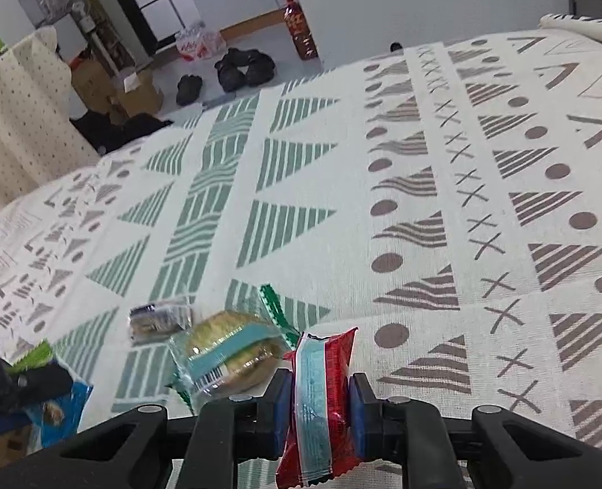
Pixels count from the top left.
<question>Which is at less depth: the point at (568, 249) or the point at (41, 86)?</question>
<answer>the point at (568, 249)</answer>
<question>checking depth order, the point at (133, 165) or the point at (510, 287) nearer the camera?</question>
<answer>the point at (510, 287)</answer>
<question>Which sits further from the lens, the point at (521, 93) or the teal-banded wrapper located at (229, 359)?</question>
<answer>the point at (521, 93)</answer>
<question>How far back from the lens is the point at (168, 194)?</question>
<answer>16.1 inches</answer>
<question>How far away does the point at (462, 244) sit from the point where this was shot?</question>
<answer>9.0 inches</answer>
